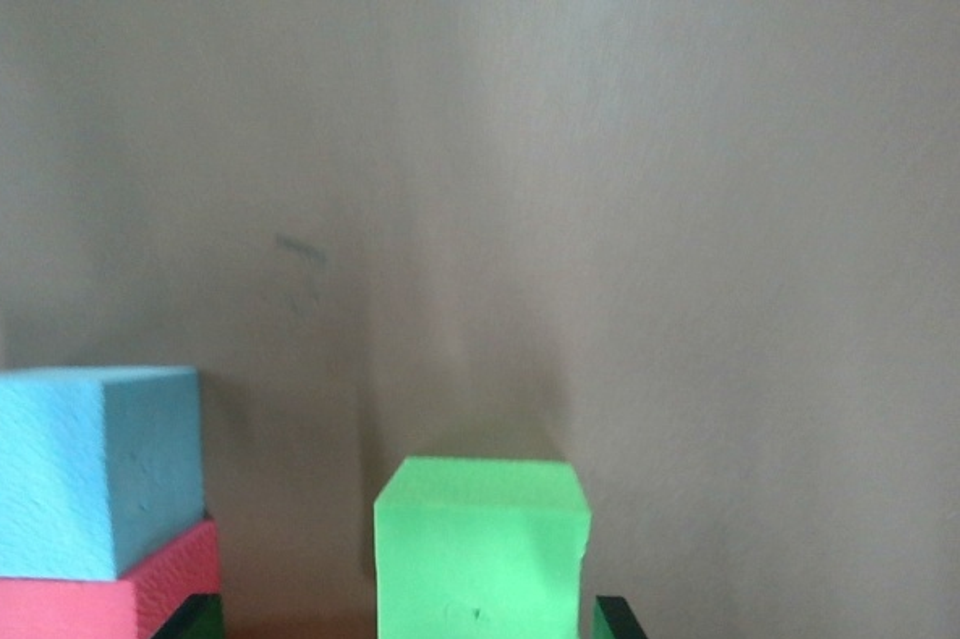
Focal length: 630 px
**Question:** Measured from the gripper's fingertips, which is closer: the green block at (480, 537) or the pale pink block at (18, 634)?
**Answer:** the green block

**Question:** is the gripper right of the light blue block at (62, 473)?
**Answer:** yes

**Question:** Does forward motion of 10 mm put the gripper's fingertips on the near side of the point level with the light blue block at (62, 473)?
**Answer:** yes

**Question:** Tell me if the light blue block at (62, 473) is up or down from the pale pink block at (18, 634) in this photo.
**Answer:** up

